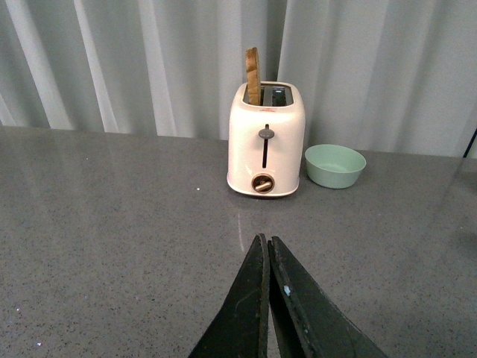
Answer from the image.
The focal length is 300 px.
- Grasp planning: width of the toaster at 265,132?
- 12 centimeters
- In terms of distance to the camera, which is greater: the pale green bowl at 332,163 or the toaster at 265,132?
- the pale green bowl
- Let me know the depth of the brown slice at 252,65.
- 50 centimeters
- How far apart are the toaster at 265,132 and the pale green bowl at 332,163 in real space, point to point?
- 27 centimeters
